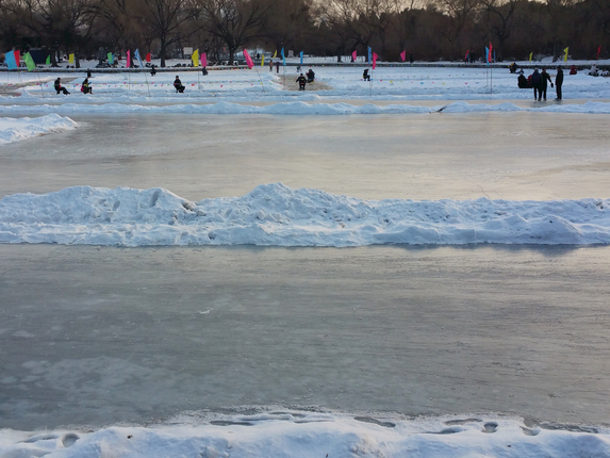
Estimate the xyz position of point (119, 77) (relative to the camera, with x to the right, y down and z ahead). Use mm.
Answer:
(-17164, -14062, 64251)

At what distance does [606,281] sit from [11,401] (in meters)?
5.94

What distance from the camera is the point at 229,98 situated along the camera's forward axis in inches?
1468

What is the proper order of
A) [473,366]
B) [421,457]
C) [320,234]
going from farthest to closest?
[320,234]
[473,366]
[421,457]

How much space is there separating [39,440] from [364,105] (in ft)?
90.9

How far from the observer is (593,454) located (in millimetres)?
4177

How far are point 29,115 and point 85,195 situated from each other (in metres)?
20.6

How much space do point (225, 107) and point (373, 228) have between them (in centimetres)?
2110

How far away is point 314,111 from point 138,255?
2076 cm

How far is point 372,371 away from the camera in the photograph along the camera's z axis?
214 inches

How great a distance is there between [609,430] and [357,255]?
4.32 meters

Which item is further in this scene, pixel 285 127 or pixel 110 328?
pixel 285 127

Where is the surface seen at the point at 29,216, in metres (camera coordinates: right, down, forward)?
(-3.94, -0.17, 9.90)

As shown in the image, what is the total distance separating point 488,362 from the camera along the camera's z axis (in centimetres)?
563

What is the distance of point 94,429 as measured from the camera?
4507mm

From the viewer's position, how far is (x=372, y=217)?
32.5 feet

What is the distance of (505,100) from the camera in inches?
1377

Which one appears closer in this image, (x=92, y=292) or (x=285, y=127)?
(x=92, y=292)

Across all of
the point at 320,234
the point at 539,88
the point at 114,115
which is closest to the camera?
the point at 320,234

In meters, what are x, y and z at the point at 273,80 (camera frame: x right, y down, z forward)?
(-2.53, -11.67, 55.16)

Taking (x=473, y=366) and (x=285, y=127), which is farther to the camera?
(x=285, y=127)

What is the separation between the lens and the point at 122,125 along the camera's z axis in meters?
24.8

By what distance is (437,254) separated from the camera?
8663 millimetres
